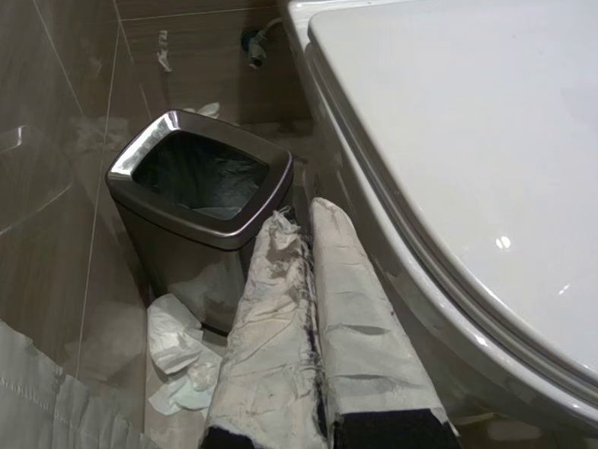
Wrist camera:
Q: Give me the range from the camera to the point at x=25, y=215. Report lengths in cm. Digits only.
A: 42.2
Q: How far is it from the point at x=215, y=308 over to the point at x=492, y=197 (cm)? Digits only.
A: 45.1
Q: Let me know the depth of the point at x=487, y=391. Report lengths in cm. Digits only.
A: 40.1
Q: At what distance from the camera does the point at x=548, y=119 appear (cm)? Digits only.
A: 47.5
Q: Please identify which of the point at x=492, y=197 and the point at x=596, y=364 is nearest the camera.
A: point at x=596, y=364
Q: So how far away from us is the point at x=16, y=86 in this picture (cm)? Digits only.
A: 42.7
